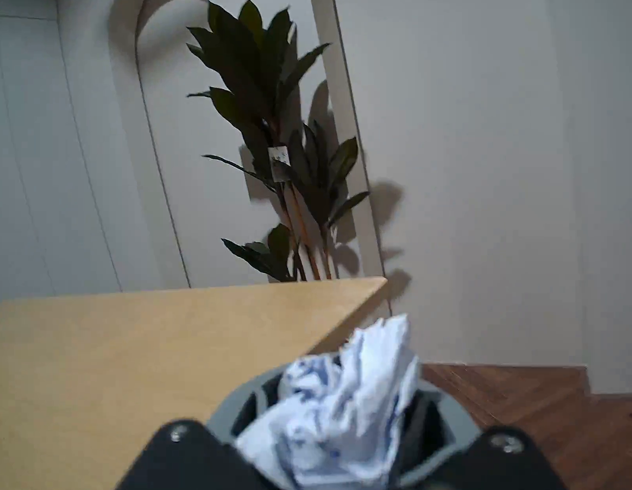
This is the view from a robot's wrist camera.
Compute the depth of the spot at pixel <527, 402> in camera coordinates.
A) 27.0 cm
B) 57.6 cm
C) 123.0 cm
C) 123.0 cm
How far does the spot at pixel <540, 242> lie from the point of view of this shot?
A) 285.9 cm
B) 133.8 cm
B) 133.8 cm
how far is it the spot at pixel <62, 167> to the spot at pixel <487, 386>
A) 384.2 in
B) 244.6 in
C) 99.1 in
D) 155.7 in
C) 99.1 in
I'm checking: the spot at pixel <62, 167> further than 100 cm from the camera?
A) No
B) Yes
B) Yes
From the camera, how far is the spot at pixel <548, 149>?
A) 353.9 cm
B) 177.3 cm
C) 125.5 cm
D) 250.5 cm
C) 125.5 cm
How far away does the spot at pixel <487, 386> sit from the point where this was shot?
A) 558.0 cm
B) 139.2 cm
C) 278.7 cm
B) 139.2 cm
